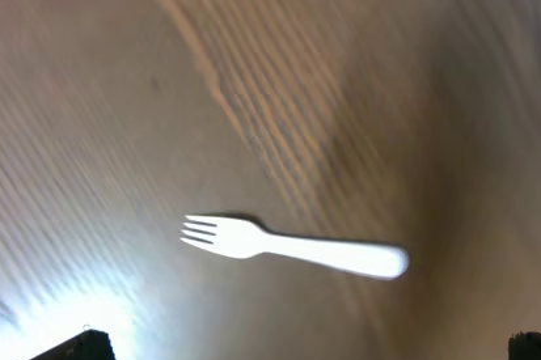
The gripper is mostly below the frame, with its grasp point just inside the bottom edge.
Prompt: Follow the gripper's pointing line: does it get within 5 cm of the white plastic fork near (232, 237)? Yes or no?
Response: no

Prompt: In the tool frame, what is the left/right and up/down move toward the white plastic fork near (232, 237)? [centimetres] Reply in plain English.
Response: The sideways and vertical offset from the gripper's axis to the white plastic fork near (232, 237) is 5.2 cm to the left and 7.9 cm down.

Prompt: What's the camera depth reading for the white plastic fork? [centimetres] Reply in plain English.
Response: The estimated depth of the white plastic fork from the camera is 29.8 cm.

